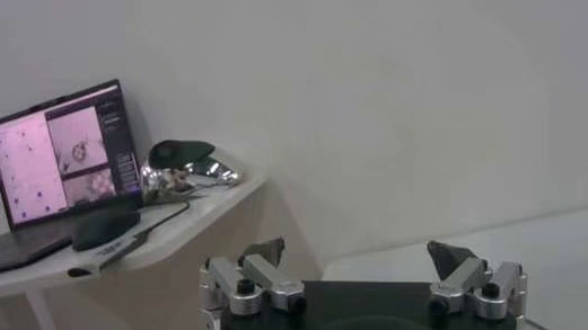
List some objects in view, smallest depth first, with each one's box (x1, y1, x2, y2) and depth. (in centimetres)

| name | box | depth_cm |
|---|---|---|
| black computer mouse | [72, 209, 140, 251] | 49.0 |
| silver foil object | [140, 157, 242, 205] | 69.2 |

